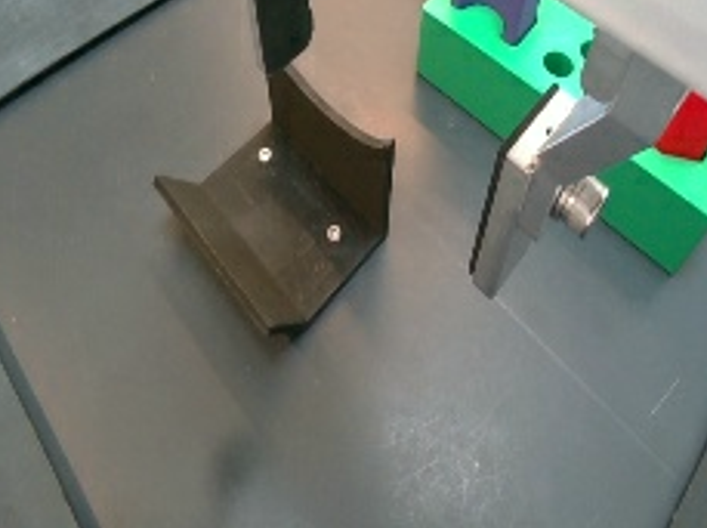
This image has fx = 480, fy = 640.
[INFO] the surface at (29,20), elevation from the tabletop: 29 mm
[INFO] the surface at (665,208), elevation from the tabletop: 36 mm
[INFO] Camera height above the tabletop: 286 mm
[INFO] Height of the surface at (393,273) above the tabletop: 0 mm
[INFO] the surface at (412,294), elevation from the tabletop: 0 mm
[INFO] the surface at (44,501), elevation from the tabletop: 19 mm
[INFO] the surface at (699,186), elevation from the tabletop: 50 mm
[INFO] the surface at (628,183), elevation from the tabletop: 35 mm
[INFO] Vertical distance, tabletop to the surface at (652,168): 50 mm
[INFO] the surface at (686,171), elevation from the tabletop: 50 mm
